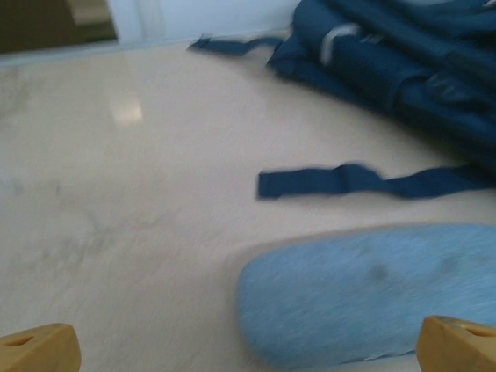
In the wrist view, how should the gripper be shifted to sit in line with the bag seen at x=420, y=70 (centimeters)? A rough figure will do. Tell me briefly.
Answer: 13 cm right and 5 cm up in the gripper frame.
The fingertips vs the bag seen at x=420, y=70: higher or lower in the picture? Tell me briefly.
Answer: The fingertips are lower in the picture.
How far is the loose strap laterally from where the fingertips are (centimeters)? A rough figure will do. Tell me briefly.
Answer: Close to 8 cm right.
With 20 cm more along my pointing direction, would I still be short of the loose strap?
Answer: No
